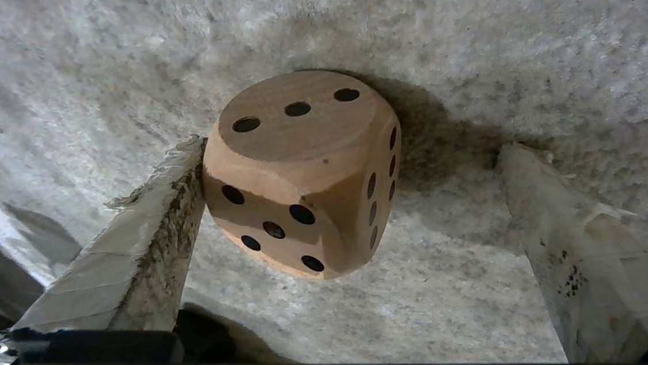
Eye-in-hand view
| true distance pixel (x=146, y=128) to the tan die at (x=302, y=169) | 13 cm |
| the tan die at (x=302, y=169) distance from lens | 9 cm |
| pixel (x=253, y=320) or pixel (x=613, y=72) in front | pixel (x=613, y=72) |
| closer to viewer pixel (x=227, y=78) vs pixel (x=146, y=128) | pixel (x=227, y=78) |
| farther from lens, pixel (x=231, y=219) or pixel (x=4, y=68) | pixel (x=4, y=68) |
